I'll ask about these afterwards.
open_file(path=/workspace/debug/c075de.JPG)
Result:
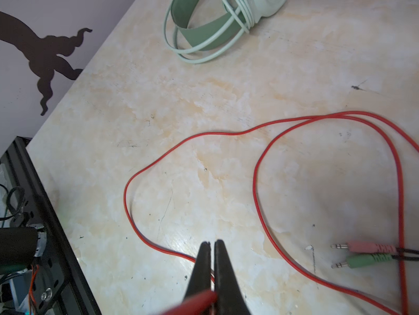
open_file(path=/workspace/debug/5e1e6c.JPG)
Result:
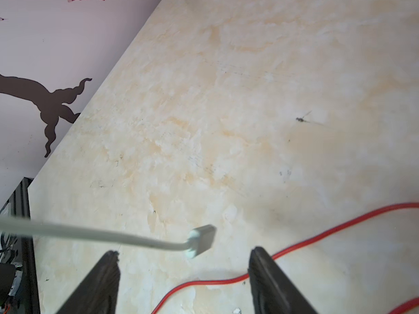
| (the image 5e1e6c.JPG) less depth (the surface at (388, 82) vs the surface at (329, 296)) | surface at (329, 296) |
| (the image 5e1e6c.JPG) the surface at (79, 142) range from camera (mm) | 514 |
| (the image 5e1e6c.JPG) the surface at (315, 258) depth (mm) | 203 |
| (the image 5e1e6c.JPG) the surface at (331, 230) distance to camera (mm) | 204 |
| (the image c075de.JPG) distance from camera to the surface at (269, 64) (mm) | 254 |
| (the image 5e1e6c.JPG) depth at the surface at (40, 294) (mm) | 366 |
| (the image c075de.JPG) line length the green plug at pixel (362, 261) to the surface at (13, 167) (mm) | 673 |
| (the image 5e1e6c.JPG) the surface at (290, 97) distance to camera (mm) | 270 |
